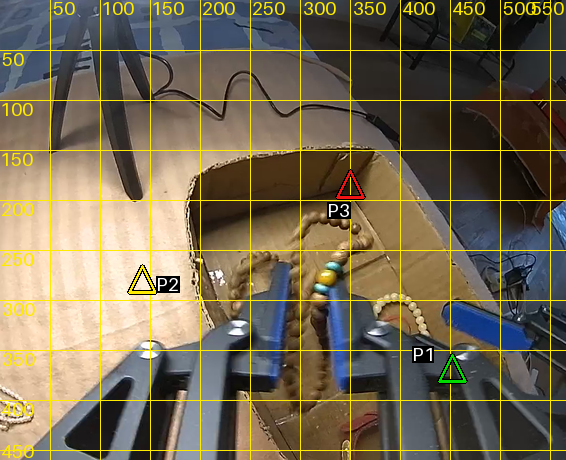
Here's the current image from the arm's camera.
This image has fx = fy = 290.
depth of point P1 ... 64 mm.
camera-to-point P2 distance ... 199 mm.
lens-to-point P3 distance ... 275 mm.
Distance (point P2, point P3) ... 204 mm.
